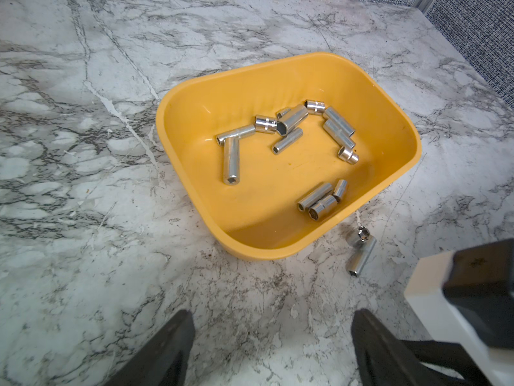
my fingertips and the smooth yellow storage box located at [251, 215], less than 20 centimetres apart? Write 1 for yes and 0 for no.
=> 1
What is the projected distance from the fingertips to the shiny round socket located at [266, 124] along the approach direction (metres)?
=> 0.189 metres.
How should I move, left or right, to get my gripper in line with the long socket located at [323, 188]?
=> Right.
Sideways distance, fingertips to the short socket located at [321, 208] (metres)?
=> Right by 0.052 metres.
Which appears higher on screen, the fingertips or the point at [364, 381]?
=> The fingertips.
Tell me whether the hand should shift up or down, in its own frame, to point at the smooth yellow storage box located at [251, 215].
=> Down.
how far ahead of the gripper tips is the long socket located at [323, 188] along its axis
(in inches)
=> 5.8 inches.
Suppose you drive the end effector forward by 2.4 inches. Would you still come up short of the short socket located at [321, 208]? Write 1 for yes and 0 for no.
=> 1
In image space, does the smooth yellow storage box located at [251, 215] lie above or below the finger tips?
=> Above.
